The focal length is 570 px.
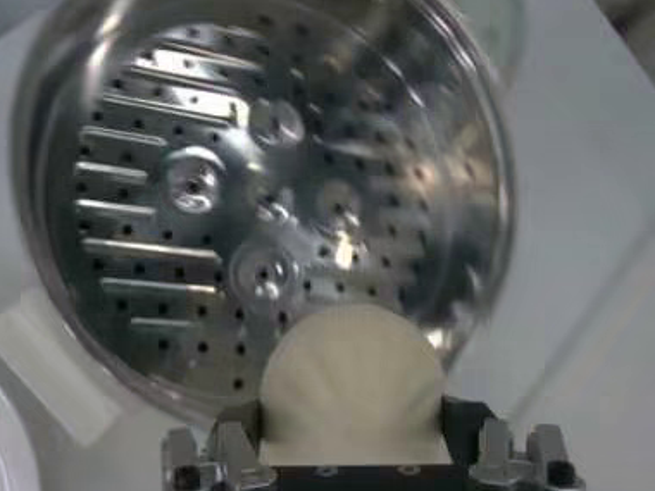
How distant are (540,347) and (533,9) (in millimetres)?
397

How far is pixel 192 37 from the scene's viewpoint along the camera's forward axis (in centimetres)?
38.6

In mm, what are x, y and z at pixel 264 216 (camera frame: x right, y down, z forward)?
(-43, -19, 389)

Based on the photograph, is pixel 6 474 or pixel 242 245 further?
pixel 6 474

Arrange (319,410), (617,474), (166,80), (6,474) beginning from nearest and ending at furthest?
(319,410)
(166,80)
(6,474)
(617,474)

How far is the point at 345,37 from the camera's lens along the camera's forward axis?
424 mm

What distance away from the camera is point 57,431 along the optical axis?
17.80 inches

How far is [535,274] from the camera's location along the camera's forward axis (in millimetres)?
640

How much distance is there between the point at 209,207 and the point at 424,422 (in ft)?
0.72

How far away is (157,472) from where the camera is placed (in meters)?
0.47

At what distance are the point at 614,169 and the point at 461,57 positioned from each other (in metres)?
0.42

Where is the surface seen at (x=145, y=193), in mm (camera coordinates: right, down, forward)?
(-115, -32, 362)

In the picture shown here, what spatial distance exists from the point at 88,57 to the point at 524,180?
480mm

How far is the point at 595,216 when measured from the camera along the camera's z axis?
0.68 m

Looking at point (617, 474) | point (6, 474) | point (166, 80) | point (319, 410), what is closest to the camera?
point (319, 410)

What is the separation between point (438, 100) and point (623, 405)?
379 mm

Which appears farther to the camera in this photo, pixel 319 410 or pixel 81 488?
pixel 81 488

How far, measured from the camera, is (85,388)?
0.946 ft

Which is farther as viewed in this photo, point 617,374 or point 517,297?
point 517,297

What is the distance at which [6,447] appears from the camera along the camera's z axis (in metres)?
0.42

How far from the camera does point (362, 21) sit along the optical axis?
0.41 m

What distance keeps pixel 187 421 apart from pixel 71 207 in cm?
15.2

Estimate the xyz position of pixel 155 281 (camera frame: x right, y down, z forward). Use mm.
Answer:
(-108, 23, 358)
